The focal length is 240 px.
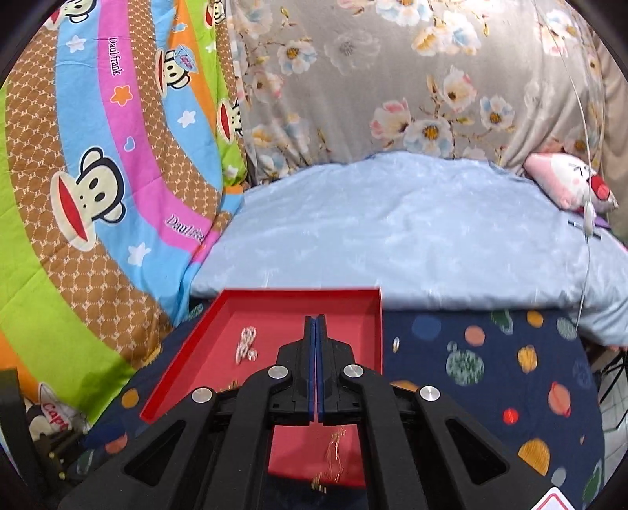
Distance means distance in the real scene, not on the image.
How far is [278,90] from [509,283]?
104.3 cm

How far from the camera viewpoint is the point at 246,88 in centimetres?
84.0

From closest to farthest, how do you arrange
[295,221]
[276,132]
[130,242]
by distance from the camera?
[130,242]
[295,221]
[276,132]

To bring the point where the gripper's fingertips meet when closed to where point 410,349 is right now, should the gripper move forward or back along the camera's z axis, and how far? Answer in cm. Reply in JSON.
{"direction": "forward", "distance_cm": 14.4}

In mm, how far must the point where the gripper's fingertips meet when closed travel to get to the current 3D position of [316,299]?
212

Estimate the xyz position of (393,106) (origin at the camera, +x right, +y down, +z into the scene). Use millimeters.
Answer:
(311, -628, 783)

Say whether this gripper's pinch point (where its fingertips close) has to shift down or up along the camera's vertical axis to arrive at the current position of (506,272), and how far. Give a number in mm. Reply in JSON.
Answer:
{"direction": "up", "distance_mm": 23}

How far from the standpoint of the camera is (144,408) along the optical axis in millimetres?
181

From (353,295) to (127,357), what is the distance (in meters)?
0.375

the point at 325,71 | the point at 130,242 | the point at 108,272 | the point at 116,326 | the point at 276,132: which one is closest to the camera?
the point at 116,326

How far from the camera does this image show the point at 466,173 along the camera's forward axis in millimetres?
760

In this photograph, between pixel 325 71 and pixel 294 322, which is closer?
pixel 294 322

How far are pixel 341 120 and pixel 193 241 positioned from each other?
2.545 feet

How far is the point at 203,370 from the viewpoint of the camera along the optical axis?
0.938 ft

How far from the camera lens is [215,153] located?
0.670 metres

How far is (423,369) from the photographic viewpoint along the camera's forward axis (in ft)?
0.800

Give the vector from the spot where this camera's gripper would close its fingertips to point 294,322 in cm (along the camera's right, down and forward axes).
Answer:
(-3.1, 4.9, 21.9)

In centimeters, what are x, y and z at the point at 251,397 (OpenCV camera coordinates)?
(-1.9, 4.0, 6.3)

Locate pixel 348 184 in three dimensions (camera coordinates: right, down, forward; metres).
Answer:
(0.115, -0.275, 0.811)

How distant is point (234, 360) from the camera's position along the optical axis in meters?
0.300

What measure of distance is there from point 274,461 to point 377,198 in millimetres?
650

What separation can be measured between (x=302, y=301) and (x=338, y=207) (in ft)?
1.166

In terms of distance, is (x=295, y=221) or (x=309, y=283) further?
(x=295, y=221)

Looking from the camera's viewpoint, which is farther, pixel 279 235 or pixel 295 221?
pixel 295 221

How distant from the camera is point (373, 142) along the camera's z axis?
92.4 cm

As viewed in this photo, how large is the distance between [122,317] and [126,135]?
0.427 meters

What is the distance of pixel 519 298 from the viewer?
26.4 centimetres
